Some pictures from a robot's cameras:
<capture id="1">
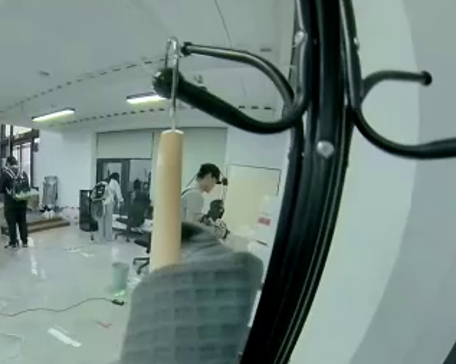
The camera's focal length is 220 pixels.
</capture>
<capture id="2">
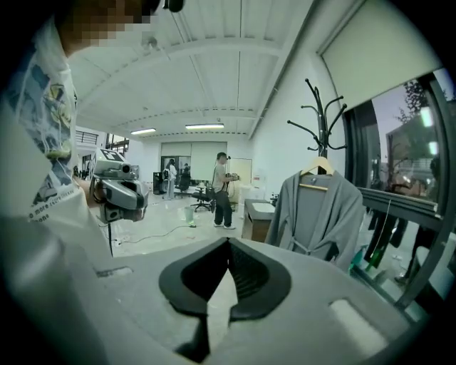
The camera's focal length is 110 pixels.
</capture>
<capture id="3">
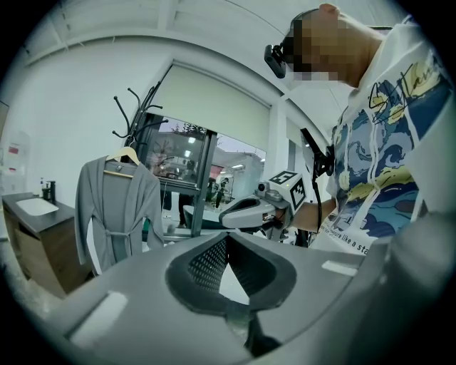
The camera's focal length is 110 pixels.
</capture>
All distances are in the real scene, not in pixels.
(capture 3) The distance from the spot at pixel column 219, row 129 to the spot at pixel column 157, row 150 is 0.70 metres.
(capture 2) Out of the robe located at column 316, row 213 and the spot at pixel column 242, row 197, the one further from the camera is the spot at pixel column 242, row 197.
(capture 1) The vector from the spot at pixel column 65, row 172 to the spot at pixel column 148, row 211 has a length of 2.46 metres.
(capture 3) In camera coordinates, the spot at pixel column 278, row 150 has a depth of 1.31 metres.
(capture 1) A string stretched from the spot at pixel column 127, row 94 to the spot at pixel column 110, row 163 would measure 1.88 metres.
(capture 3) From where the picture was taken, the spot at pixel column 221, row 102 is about 1.11 metres away.
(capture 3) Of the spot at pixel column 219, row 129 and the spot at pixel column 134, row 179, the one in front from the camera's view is the spot at pixel column 134, row 179.
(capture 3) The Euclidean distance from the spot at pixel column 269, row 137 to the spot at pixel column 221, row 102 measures 0.79 metres.
